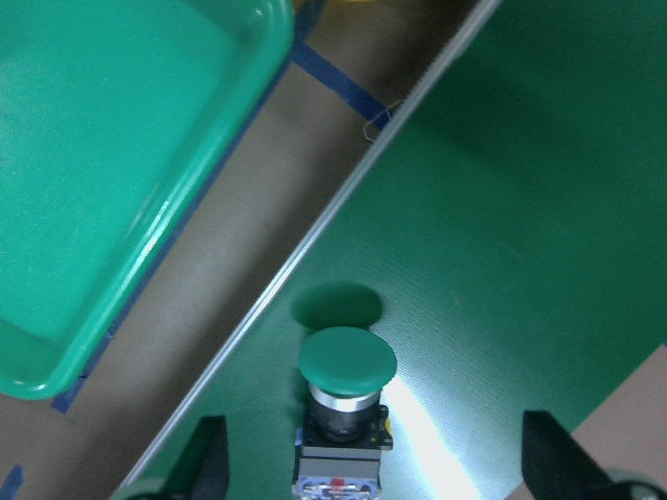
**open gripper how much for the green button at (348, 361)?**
3.9 cm.

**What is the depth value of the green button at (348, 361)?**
19.1 cm.

